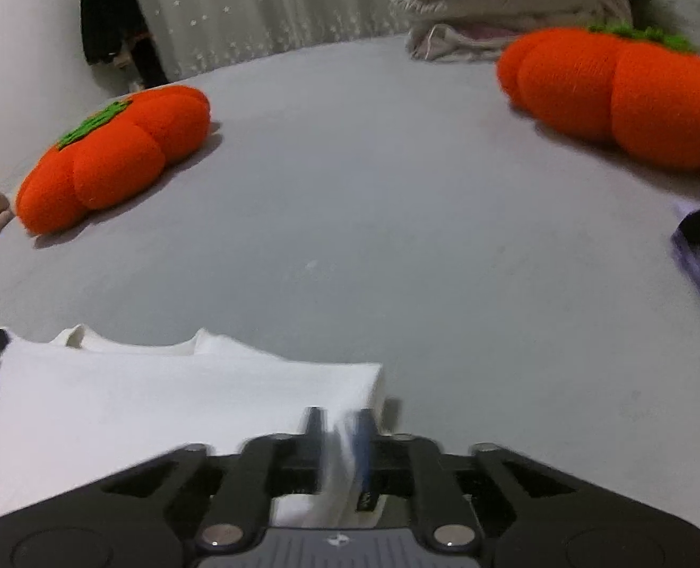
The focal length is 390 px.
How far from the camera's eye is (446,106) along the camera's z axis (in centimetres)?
50.1

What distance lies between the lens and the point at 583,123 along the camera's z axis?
1.094 feet

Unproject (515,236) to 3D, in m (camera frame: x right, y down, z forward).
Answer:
(0.120, -0.036, 0.270)

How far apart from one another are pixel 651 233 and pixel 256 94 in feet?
2.480

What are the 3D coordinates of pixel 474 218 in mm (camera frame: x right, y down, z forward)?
(97, -53, 296)

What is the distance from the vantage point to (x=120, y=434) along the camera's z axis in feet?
0.549

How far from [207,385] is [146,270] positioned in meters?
0.208

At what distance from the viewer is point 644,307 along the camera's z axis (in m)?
0.200

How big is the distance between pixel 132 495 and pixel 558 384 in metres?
0.192

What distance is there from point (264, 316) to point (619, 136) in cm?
37.2

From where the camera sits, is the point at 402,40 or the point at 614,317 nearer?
the point at 614,317

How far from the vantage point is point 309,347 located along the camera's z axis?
233 mm

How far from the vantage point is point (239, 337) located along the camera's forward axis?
0.249 meters

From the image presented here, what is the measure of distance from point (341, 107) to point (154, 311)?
1.393ft

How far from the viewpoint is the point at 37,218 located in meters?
0.433

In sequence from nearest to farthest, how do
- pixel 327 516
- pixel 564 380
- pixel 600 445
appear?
pixel 327 516 < pixel 600 445 < pixel 564 380

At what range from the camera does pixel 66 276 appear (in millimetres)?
368

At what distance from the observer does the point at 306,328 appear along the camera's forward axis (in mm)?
245

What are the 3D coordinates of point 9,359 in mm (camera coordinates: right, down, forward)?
(-301, 57, 248)

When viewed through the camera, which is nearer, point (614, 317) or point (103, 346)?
point (614, 317)

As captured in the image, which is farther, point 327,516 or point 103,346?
point 103,346

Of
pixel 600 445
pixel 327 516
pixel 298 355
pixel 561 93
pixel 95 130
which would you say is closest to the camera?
pixel 327 516

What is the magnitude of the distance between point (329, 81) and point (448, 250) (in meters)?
0.594
